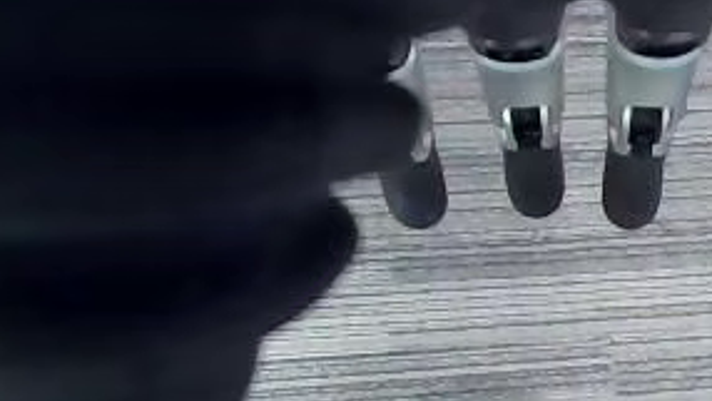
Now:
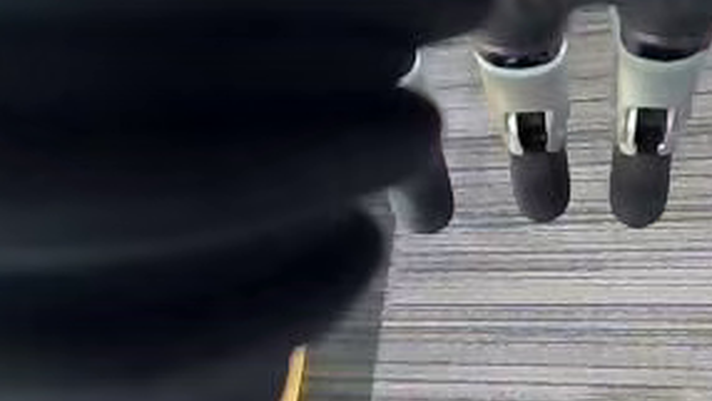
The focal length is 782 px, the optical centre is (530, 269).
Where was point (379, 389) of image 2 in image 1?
out of view
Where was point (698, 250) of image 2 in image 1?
[352, 295]
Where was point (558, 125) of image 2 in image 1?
moved
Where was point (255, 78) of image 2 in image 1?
on the gripper
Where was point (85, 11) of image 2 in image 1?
on the gripper
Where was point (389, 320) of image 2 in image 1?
out of view
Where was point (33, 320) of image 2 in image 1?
on the gripper
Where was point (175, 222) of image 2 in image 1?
on the gripper
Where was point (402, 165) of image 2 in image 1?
on the gripper
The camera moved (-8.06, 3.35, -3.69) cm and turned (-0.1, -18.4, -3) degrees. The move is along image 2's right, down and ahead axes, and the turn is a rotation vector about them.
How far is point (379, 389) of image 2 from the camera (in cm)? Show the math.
Match in image 1: out of view, so can't triangulate
Depth by eye ≈ 69.9 cm
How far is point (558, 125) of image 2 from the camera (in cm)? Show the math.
Match in image 1: it moved, so can't triangulate
Depth by eye ≈ 20.2 cm
